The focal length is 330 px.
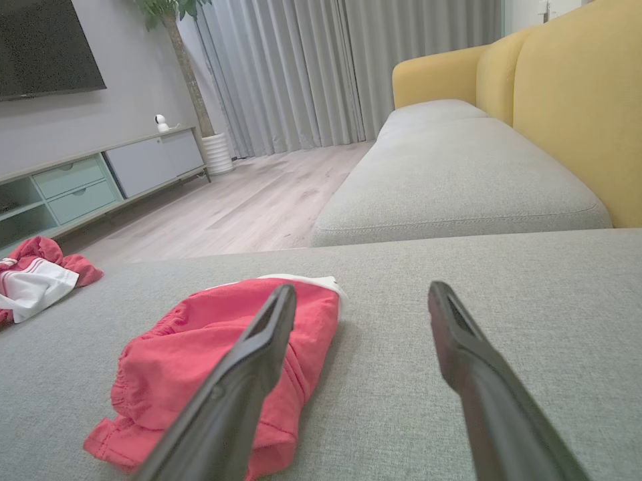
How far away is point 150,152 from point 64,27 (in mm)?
900

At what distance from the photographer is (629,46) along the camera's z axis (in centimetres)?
49.9

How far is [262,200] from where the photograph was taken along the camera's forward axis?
89.12 inches

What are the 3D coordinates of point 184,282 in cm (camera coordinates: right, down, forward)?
(-17.9, 5.6, 45.3)

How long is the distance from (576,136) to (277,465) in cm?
88.7

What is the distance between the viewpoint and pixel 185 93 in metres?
3.42

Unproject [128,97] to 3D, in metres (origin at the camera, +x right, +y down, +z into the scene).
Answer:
(-1.514, -1.131, 2.839)

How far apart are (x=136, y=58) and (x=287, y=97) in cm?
140.5

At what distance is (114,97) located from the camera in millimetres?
2734

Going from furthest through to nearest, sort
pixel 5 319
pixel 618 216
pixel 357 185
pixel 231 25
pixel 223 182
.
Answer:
pixel 231 25
pixel 223 182
pixel 357 185
pixel 618 216
pixel 5 319

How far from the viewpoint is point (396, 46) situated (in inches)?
127.08

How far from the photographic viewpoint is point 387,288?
32.3 cm

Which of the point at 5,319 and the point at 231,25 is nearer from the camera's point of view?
the point at 5,319

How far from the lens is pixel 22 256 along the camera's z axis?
1.769 ft

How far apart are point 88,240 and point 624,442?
8.695 feet

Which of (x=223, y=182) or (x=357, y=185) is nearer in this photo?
(x=357, y=185)

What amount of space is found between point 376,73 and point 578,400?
3.68 m

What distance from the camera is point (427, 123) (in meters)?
1.45

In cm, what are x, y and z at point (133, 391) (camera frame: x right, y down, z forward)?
(-12.2, 9.9, 21.9)

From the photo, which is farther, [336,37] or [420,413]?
[336,37]

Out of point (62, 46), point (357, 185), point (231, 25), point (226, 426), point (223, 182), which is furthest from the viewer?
point (231, 25)

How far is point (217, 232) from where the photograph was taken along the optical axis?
1.82 m

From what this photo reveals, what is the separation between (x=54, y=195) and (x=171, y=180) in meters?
0.86
